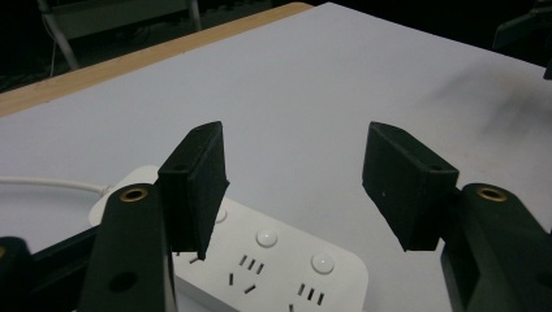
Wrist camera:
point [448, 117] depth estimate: 0.364 m
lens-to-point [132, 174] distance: 0.240 m
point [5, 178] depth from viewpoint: 0.250 m
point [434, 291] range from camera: 0.209 m
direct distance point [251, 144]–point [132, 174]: 0.125 m
